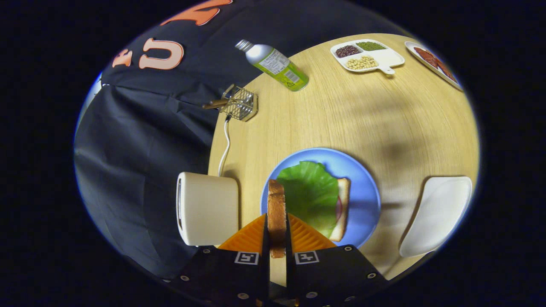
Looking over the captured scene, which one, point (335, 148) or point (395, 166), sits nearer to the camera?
point (395, 166)

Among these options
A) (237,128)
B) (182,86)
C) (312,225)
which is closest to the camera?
(312,225)

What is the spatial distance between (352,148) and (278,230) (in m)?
0.171

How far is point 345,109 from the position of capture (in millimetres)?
212

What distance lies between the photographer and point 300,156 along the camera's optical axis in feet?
0.744

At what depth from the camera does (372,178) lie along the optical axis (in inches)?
5.36

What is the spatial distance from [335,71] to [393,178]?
0.908ft

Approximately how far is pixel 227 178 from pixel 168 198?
2.008 ft

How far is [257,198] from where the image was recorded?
323 millimetres

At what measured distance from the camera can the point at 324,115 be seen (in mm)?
243

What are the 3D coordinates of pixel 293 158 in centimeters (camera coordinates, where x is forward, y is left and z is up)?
(23.5, -2.8, 0.1)

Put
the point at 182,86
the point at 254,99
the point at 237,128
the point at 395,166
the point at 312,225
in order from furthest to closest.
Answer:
the point at 182,86 > the point at 237,128 > the point at 254,99 > the point at 312,225 > the point at 395,166

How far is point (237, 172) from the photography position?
1.343ft

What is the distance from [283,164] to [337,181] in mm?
102

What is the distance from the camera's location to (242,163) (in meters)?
0.400

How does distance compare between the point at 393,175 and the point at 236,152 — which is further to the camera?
the point at 236,152

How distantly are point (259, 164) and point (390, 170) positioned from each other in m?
0.283

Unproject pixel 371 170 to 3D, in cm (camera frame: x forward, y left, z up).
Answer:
(16.6, -13.4, -1.9)

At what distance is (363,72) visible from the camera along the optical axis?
0.188 metres

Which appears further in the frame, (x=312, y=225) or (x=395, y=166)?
(x=312, y=225)

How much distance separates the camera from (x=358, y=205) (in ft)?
0.517

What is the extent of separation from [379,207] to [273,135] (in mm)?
277

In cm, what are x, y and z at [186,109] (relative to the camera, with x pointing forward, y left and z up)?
(81.0, 66.1, 41.4)
